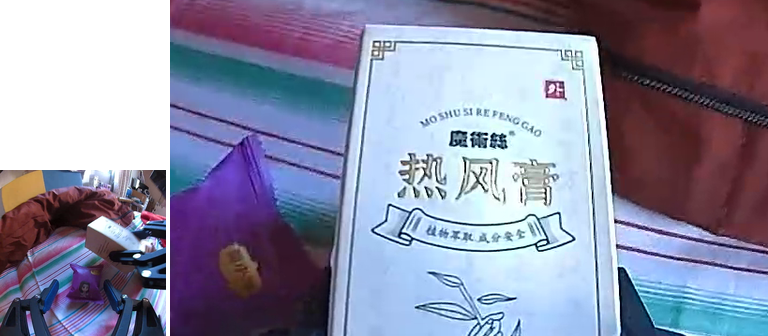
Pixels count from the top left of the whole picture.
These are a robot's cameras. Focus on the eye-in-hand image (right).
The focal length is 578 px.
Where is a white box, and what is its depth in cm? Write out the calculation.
Pixel: (476, 270)
Edge pixels: (332, 271), (617, 271)
Span in pixels = 617 - 332 = 285 px
Physical span ≈ 5.2 cm
Distance = focal length × physical span / span in pixels = 578 × 5.2 / 285 = 10.5 cm
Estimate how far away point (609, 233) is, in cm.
10.5
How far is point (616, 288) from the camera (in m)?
0.101
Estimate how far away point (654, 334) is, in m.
0.093
